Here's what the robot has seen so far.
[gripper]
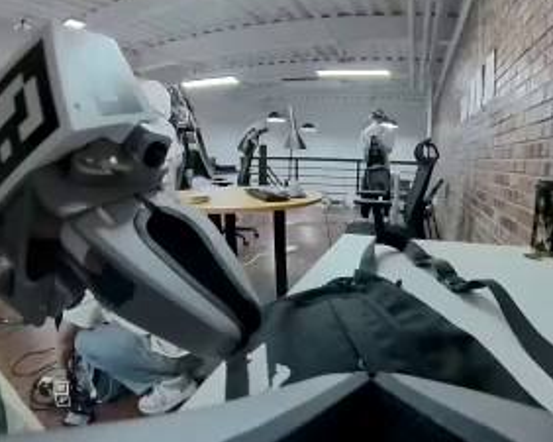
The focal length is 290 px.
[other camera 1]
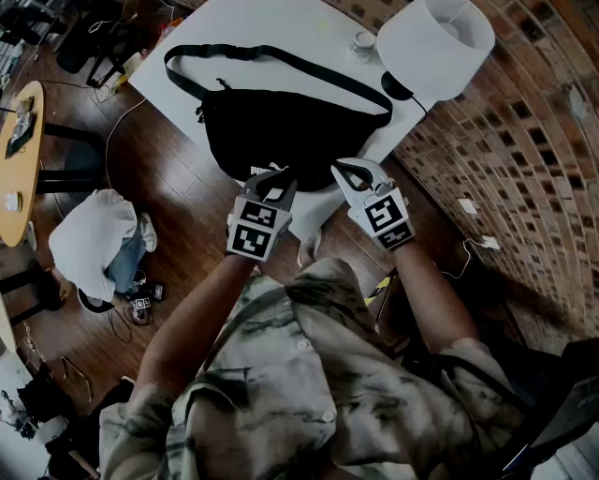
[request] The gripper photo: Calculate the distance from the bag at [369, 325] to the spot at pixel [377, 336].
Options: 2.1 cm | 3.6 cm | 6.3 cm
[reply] 2.1 cm
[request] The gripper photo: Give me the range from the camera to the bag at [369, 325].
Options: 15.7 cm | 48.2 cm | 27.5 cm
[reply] 27.5 cm
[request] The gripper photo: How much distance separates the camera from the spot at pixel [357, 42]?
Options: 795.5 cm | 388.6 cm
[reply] 388.6 cm
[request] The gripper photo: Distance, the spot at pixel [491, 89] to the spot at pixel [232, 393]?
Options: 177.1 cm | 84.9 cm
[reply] 177.1 cm
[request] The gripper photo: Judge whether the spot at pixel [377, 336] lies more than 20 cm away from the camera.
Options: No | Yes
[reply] Yes
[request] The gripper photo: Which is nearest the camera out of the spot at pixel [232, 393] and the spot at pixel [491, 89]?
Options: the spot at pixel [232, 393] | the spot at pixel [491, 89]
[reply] the spot at pixel [232, 393]
